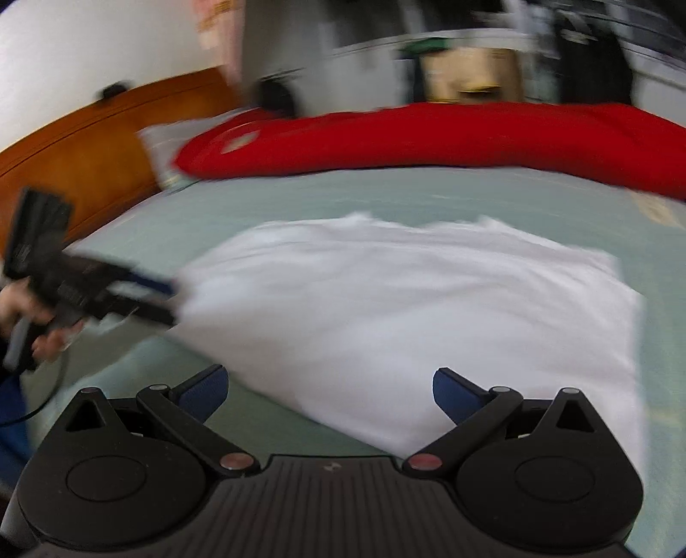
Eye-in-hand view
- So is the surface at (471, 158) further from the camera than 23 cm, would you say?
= yep
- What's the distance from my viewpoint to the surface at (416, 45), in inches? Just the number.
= 51.1
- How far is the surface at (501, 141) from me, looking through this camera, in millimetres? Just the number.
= 474
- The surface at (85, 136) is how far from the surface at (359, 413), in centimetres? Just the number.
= 149.2
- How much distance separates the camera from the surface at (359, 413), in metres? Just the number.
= 0.179
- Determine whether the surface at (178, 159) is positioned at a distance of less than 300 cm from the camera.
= yep
